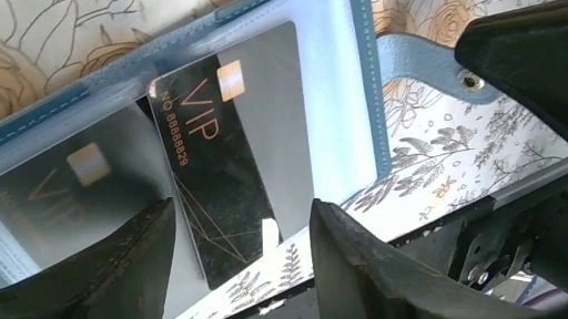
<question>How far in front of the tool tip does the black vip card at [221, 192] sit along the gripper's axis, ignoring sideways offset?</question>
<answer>0.010 meters</answer>
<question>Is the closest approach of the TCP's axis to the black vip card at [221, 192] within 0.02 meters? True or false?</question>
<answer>true</answer>
